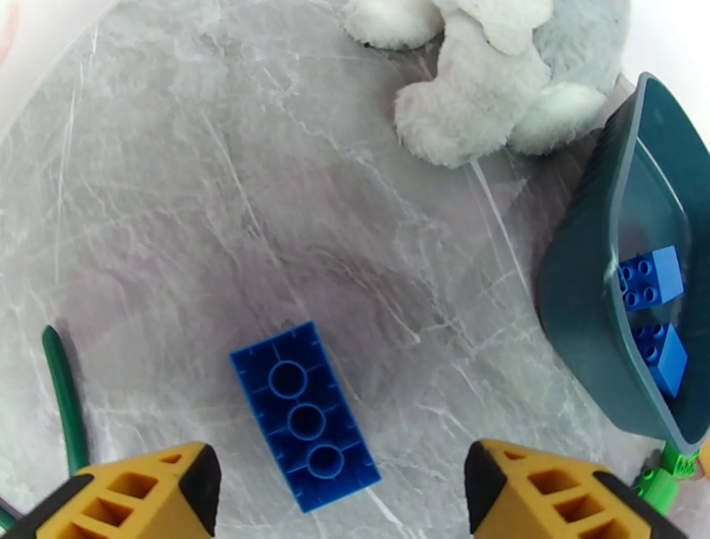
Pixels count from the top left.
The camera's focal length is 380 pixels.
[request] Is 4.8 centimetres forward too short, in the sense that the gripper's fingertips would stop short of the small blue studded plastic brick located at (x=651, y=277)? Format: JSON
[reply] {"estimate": true}
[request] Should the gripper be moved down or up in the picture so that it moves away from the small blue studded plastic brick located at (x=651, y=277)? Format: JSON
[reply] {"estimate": "down"}
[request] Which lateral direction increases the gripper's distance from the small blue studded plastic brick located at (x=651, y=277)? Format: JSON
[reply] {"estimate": "left"}
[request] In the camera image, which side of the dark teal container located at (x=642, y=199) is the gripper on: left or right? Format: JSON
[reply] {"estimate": "left"}
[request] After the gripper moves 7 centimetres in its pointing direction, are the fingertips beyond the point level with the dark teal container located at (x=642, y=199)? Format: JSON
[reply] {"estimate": false}
